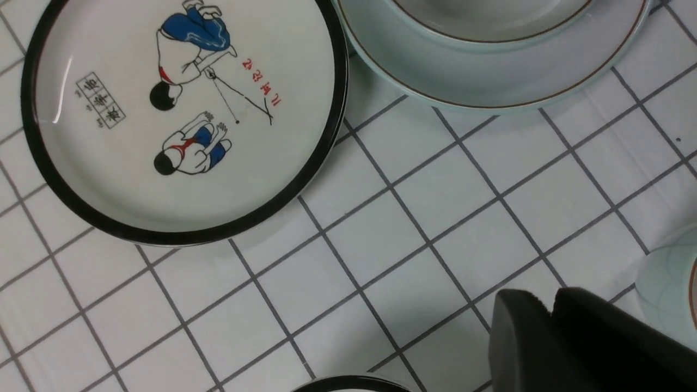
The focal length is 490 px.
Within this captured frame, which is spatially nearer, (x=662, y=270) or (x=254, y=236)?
(x=662, y=270)

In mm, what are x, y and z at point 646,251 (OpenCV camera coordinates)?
(163, 27, 272)

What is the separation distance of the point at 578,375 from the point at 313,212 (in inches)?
8.30

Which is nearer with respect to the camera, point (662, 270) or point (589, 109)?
point (662, 270)

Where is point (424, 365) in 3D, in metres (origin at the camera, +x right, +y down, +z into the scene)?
(0.041, 0.090, 0.272)

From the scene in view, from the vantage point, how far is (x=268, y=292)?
0.28m

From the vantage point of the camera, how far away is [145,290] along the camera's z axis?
28.7cm

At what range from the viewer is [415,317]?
27.5 centimetres

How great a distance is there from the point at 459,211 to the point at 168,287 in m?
0.17

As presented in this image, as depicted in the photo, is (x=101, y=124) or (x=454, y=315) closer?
(x=454, y=315)

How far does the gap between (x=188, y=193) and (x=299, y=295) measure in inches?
3.47

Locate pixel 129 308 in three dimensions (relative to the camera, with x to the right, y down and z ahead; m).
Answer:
(-0.128, 0.062, 0.286)

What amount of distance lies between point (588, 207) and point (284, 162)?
0.17 m

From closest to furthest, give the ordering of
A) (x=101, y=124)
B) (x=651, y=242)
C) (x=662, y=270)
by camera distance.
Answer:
(x=662, y=270)
(x=651, y=242)
(x=101, y=124)

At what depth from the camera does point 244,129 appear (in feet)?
0.95

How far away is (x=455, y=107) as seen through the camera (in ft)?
0.88

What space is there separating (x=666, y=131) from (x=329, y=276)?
8.17 inches

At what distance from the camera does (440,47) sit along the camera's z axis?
0.921ft

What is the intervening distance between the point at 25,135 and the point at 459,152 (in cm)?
24.8

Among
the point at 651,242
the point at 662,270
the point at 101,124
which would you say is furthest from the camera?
the point at 101,124

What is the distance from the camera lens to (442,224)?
0.28m

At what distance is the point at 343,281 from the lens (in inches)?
11.04

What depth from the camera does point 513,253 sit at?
0.906 feet
